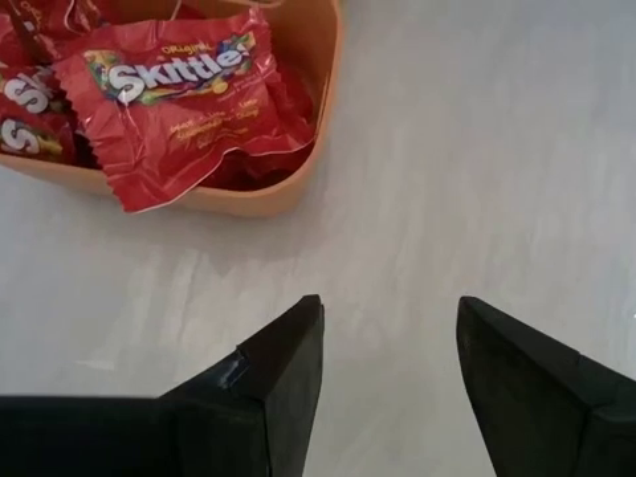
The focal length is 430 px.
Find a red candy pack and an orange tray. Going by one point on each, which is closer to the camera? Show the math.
Red candy pack: pixel (172, 85), depth ~ 15.2 cm
Orange tray: pixel (305, 21), depth ~ 19.3 cm
Depths: 15.2 < 19.3
Closer: red candy pack
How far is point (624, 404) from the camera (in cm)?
5.6
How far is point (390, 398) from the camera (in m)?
0.199
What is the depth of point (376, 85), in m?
0.237
